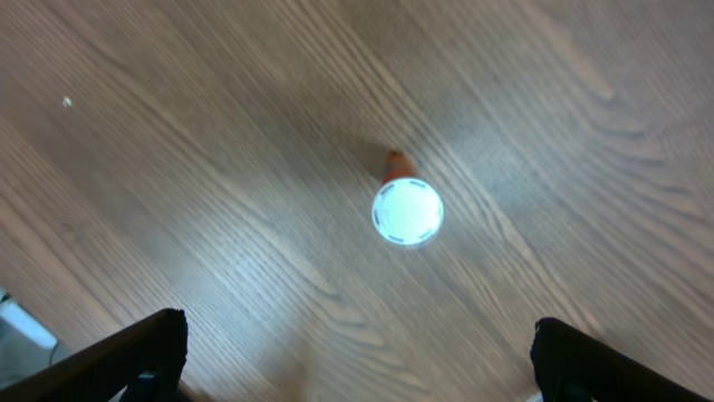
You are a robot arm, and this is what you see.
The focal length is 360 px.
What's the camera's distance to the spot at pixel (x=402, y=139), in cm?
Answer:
It's 29.8cm away.
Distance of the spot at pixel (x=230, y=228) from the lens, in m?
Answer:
About 0.328m from the camera.
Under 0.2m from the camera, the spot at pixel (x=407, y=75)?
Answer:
no
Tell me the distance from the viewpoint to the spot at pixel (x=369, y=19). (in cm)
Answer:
About 27.9cm.
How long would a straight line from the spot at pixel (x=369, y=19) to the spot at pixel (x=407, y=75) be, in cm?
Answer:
Around 5.1cm.
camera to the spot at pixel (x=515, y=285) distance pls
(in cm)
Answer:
About 32.0cm from the camera.
